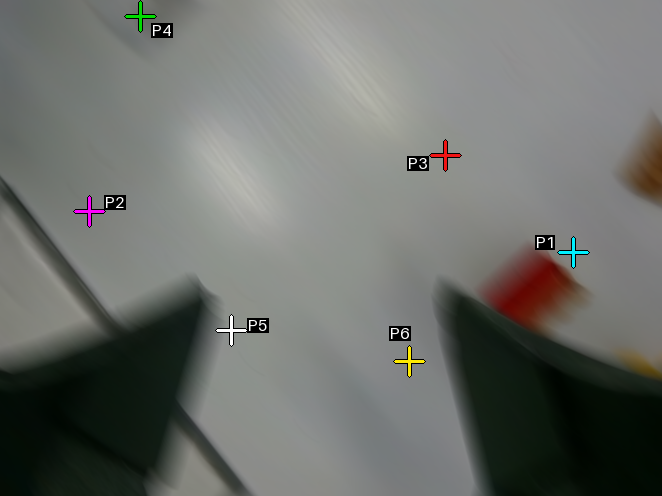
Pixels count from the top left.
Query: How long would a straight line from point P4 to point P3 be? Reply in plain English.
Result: ~26.7 centimetres
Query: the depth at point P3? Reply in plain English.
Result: The camera is 30.9 centimetres from point P3.
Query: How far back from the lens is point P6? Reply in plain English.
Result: Roughly 33.1 centimetres.
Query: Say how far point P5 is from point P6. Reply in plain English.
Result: My estimate is 15.1 centimetres.
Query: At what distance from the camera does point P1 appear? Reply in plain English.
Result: Estimated at 30.7 centimetres.
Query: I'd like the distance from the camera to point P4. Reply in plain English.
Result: The depth is 32.2 centimetres.
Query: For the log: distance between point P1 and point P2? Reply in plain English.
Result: Roughly 39.7 centimetres in a straight line.
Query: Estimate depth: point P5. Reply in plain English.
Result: It's roughly 34.5 centimetres from the lens.
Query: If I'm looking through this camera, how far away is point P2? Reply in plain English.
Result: I'd say 34.6 centimetres.
